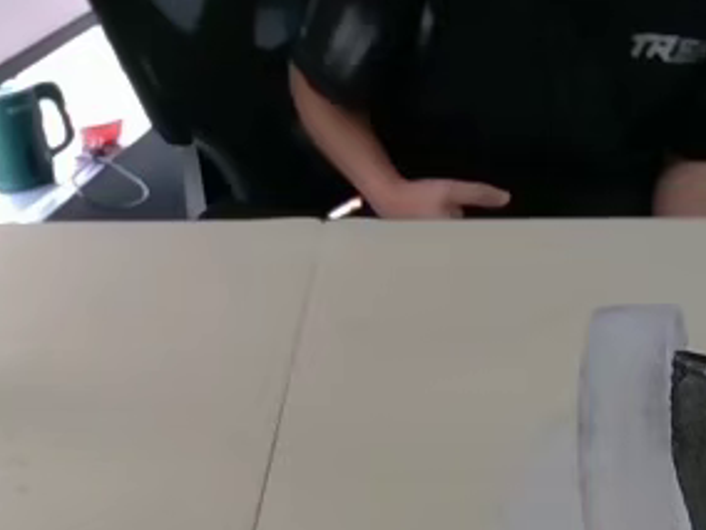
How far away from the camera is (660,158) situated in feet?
3.397

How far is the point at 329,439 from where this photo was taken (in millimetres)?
500

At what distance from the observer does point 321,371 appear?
55.4 cm

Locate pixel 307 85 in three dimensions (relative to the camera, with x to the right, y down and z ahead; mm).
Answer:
(-49, -181, 1009)

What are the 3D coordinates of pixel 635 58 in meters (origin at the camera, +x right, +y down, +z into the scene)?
(0.260, -0.193, 0.975)

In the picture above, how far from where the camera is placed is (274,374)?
551mm

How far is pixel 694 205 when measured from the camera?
1037 millimetres

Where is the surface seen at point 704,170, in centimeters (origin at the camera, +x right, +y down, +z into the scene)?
(34.4, -9.3, 103.6)

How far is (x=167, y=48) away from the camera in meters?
1.152

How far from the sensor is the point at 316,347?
576 mm

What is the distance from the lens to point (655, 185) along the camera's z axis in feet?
3.436

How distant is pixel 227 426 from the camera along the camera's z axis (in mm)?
508
